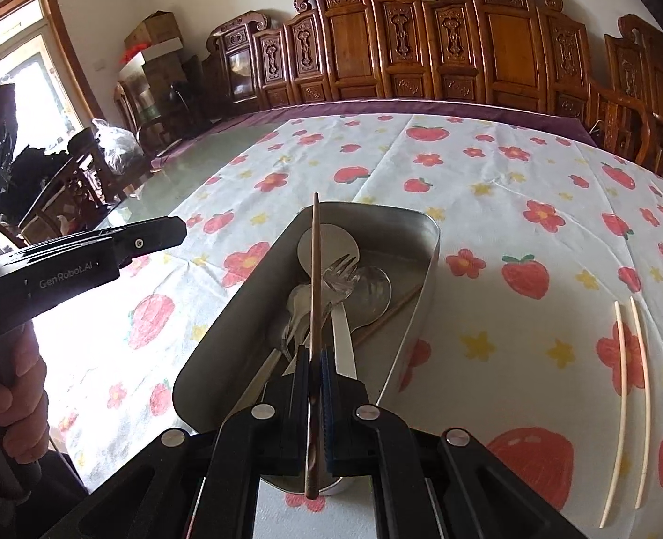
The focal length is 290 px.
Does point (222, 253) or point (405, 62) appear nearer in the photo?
point (222, 253)

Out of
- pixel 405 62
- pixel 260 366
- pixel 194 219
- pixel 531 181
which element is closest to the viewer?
pixel 260 366

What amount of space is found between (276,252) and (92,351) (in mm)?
287

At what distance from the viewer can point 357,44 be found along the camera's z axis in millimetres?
998

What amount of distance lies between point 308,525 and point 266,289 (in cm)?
17.6

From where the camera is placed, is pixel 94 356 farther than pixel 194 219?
No

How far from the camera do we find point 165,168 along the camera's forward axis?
28.19 inches

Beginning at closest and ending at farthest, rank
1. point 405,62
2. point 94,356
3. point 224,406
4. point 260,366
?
point 224,406, point 260,366, point 94,356, point 405,62

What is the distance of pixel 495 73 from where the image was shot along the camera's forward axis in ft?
2.614

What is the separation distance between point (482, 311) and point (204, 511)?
0.725ft

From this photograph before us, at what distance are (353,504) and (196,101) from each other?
2010 mm

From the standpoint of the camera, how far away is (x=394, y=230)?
239 mm

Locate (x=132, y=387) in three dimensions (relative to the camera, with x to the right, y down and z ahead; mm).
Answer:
(-195, 114, 217)

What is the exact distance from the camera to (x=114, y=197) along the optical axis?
1.103 m

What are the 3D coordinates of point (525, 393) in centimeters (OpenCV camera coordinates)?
(13.4, 8.2, 15.1)

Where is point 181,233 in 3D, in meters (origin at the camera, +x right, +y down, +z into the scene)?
(-0.095, -0.024, 0.166)

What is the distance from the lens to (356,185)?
1.211ft

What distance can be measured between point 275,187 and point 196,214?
5.32 inches

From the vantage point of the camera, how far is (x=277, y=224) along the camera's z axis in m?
0.345

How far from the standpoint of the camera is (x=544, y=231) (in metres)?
0.246

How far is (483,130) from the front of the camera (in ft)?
1.444

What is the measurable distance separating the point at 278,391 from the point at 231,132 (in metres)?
0.868

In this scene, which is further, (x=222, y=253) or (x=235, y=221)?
(x=235, y=221)
